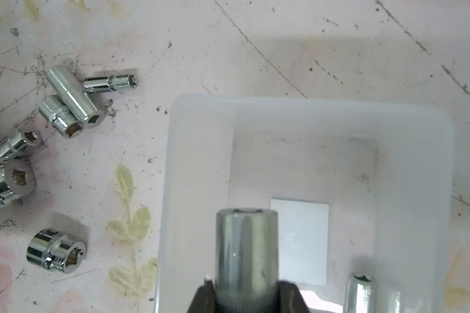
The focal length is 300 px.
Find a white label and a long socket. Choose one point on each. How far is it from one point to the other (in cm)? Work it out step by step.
White label: at (300, 235), depth ≈ 18.4 cm
Long socket: at (247, 239), depth ≈ 8.2 cm
Offset across the image ≈ 4.7 cm
Depth offset = 18.4 - 8.2 = 10.2 cm
Total distance = sqrt(offset across the image^2 + depth offset^2) = sqrt(4.7^2 + 10.2^2) = 11.2 cm
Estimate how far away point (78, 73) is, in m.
0.230
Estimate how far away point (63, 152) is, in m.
0.230
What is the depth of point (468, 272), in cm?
16.4
